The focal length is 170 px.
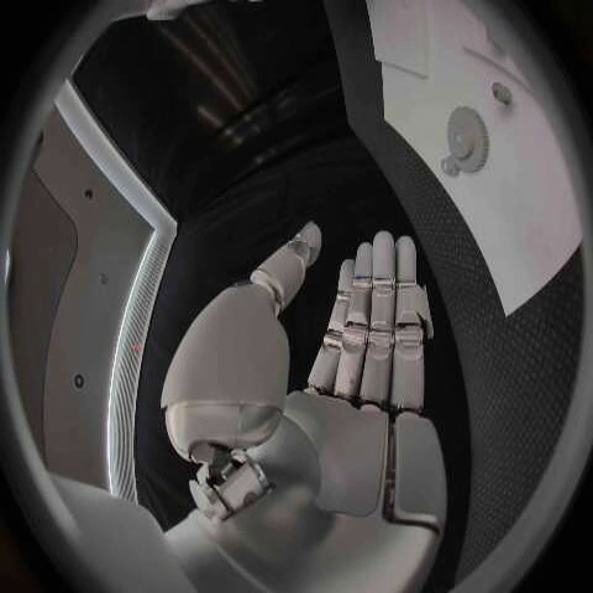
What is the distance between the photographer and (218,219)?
3.445 ft

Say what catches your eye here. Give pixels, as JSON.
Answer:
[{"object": "gear", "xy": [470, 134]}]

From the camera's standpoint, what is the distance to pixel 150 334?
1.10 m

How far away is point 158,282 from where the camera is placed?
126.3cm

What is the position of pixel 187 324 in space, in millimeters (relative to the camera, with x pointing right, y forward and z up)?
(-657, 853, -128)

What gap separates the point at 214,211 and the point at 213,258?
41.8 centimetres

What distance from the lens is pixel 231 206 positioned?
1.02 meters

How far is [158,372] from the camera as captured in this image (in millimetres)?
884

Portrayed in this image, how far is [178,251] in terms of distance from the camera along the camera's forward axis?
1242mm

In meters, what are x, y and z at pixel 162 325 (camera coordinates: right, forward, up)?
(-1.034, 1.014, -0.172)

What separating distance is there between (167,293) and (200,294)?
562mm

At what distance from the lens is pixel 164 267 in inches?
51.96

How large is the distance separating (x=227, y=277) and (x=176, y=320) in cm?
51.5

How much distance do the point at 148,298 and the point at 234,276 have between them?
1.13m

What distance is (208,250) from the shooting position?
0.98 m
